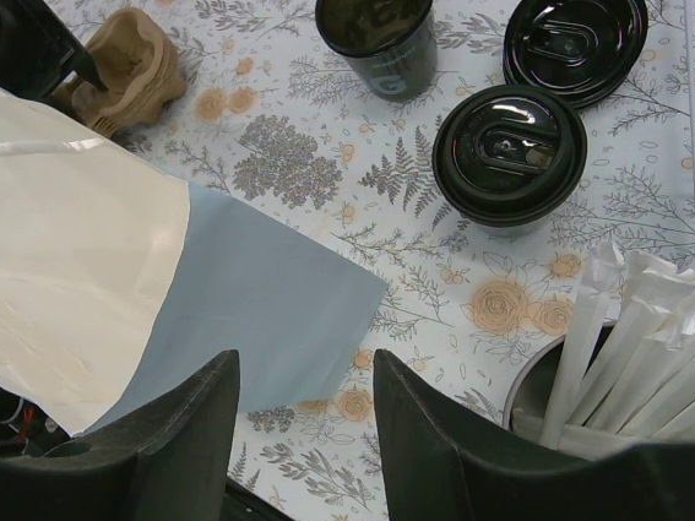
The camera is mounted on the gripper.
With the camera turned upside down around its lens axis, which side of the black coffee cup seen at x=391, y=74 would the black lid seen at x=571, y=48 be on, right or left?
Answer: left
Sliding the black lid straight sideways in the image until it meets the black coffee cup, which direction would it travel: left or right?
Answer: left
